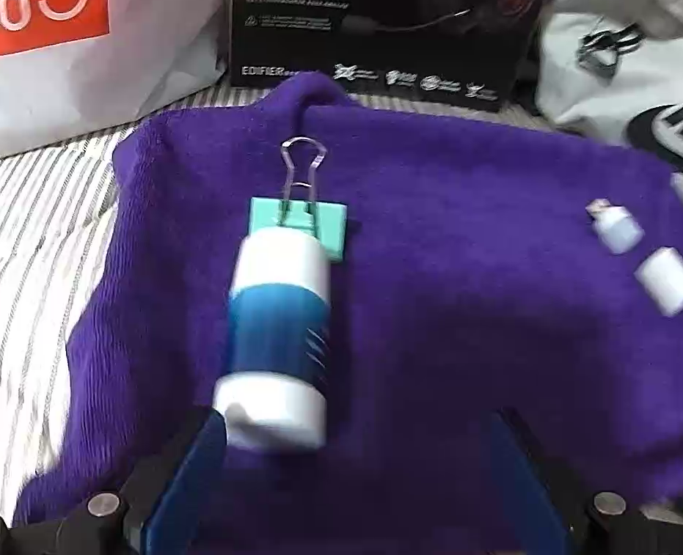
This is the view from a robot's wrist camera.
Figure out the depth difference between the point at column 639, row 249 and the closer point at column 50, row 317
Round it. Answer: 7 cm
what is distance of the point at column 389, row 500 to the camera
Round it. Answer: 14 cm
Is the gap between the camera and the point at column 185, row 116 smaller than 50 cm? Answer: Yep
Which is nearest the camera out of the point at column 325, row 240 and the point at column 19, row 533? Answer: The point at column 19, row 533
Are the camera and the point at column 461, row 432 more than 9 cm apart? Answer: Yep
